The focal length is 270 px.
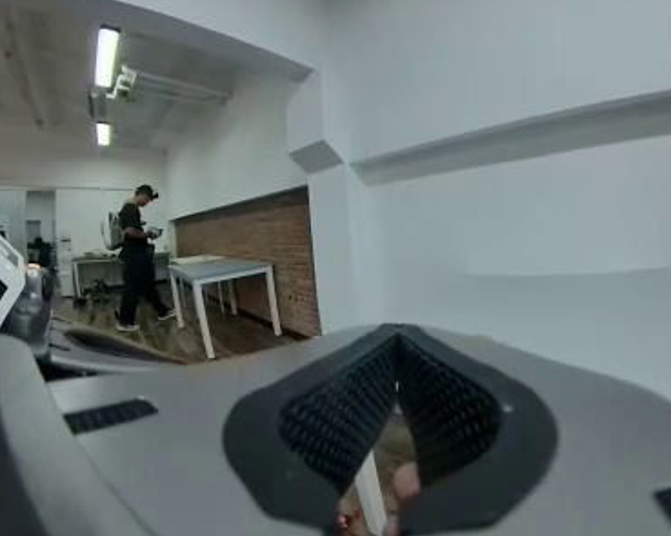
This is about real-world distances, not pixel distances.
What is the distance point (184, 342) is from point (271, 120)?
8.052 feet

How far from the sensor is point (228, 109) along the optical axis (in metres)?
3.080

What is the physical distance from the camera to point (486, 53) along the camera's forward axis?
897 mm

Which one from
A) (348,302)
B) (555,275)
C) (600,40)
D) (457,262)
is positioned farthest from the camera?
(348,302)

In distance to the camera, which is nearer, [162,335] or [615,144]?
[615,144]

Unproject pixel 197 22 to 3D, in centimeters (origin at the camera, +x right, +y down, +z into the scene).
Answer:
(-78.5, -116.1, 102.0)

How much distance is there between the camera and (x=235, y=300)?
3825mm

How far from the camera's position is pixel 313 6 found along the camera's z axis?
1.421m

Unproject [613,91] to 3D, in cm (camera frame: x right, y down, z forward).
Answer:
(105.7, -62.0, 57.0)

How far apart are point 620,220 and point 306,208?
2.197 meters

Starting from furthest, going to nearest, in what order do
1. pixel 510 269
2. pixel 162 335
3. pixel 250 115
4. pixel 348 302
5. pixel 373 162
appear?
pixel 162 335, pixel 250 115, pixel 348 302, pixel 373 162, pixel 510 269

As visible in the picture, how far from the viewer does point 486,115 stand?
988 millimetres

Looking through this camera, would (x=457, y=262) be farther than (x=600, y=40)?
Yes

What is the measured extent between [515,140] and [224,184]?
323.7cm

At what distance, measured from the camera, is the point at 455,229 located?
4.597 feet

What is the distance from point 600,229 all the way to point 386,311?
137.7cm

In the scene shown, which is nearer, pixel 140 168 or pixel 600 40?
pixel 600 40

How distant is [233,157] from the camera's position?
119.82 inches

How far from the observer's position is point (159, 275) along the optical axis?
19.484ft

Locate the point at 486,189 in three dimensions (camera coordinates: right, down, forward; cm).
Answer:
(76.0, -37.3, 121.8)

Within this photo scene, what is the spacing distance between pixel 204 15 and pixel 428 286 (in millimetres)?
1970

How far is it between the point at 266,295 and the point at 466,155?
2.517 metres

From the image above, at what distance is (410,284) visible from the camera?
1.712m
